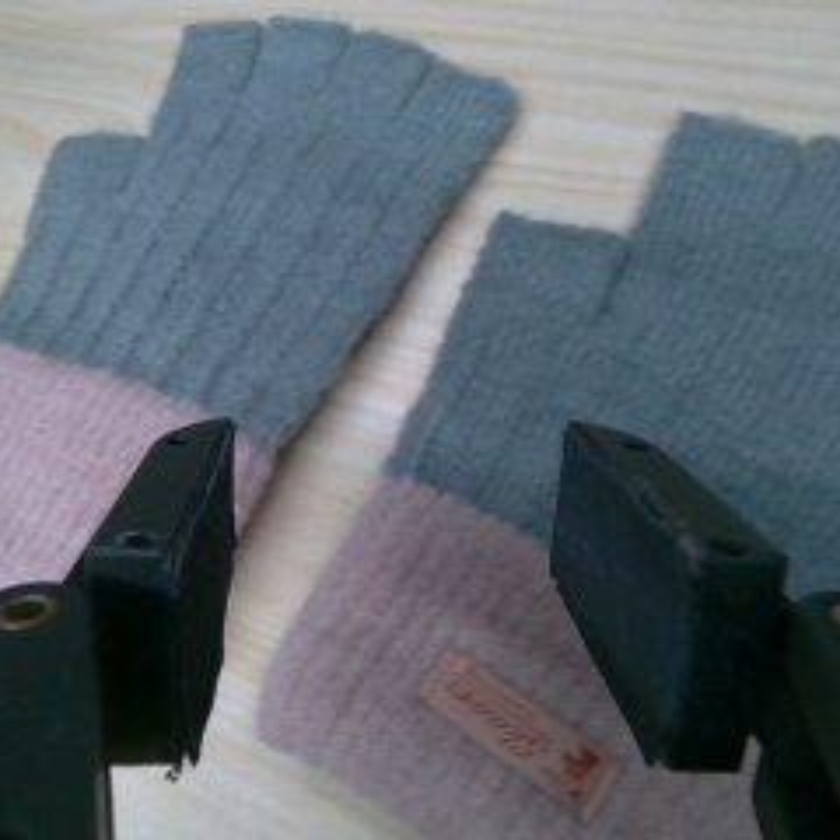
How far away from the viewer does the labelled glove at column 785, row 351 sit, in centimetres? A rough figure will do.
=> The depth is 14 centimetres.
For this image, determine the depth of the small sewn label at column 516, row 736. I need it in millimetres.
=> Close to 120 millimetres.
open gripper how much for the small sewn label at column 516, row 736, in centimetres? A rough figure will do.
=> I'd say 1 centimetre.
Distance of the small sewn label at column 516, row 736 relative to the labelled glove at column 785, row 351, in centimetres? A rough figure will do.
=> Roughly 8 centimetres.
